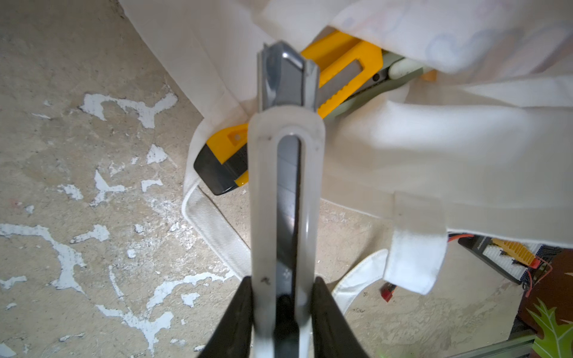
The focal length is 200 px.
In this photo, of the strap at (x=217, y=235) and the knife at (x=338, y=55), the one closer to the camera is the knife.
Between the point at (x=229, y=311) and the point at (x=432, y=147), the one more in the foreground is the point at (x=229, y=311).
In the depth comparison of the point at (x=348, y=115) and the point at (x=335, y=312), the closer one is the point at (x=335, y=312).
